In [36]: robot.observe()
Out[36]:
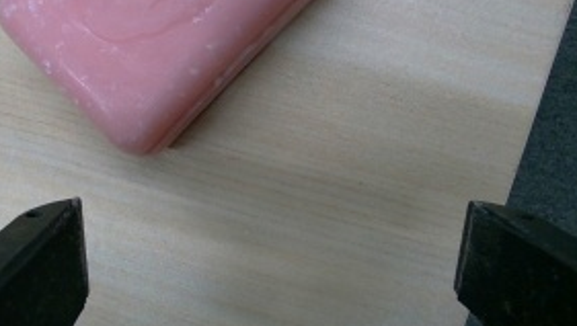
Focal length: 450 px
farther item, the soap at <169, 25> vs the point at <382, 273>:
The point at <382, 273>
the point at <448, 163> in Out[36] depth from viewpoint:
5.3 in
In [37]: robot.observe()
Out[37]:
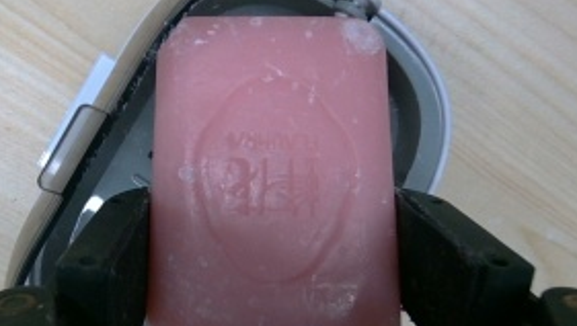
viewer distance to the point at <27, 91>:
5.9 in
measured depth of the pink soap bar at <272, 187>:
3.5 in
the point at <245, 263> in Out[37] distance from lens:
3.4 in
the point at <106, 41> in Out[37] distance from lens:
5.9 in
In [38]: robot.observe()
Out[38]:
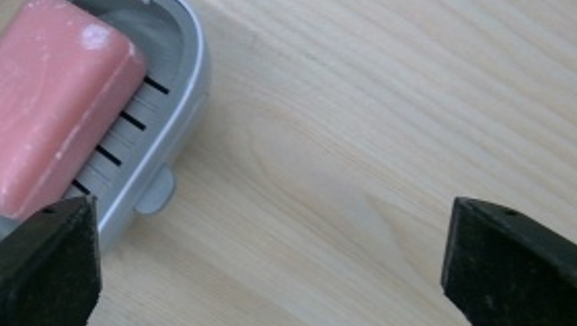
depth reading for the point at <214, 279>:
8.4 in
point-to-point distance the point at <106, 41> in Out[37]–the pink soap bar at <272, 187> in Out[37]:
3.9 in
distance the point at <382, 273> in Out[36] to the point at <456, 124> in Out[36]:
1.9 in
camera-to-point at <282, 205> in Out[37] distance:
3.5 in
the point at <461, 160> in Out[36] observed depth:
5.3 in
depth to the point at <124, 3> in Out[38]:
6.9 in
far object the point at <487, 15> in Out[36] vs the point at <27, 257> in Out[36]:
The point at <487, 15> in Out[36]
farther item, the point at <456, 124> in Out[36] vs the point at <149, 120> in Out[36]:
The point at <456, 124> in Out[36]
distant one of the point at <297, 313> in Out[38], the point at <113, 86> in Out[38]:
The point at <297, 313> in Out[38]
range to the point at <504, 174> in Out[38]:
9.4 in
